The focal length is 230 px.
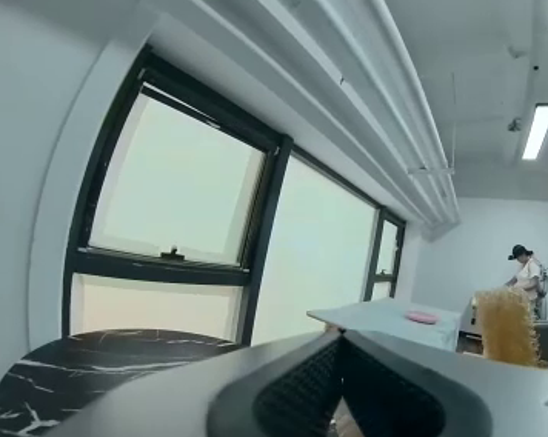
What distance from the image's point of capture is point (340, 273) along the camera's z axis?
83.49 inches

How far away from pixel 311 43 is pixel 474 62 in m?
2.10

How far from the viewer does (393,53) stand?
798 millimetres

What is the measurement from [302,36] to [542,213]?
14.250ft

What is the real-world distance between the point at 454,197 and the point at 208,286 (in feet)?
8.98

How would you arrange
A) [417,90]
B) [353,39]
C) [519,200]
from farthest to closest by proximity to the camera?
[519,200], [417,90], [353,39]

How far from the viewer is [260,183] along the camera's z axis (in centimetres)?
145.4

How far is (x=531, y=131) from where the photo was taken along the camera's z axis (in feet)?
4.84

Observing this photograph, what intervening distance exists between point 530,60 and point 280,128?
2.61 meters

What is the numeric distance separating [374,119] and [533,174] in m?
3.83

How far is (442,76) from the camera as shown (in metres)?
1.92

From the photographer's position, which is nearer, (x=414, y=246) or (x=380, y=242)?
(x=380, y=242)

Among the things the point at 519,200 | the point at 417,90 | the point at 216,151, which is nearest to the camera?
the point at 417,90

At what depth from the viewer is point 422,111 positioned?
3.569 ft

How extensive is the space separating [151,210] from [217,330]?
2.490 feet

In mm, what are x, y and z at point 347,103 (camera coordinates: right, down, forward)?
(427, -729, 1316)

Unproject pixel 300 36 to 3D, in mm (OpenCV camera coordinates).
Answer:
(77, -844, 919)

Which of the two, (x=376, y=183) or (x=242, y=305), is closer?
(x=242, y=305)

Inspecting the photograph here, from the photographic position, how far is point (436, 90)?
7.071 ft

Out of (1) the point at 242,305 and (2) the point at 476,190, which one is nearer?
(1) the point at 242,305

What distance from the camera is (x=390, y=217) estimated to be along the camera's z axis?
2.79 metres

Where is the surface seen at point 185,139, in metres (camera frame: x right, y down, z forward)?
(-0.459, -0.394, 1.173)

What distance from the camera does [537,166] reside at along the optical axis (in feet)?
7.42
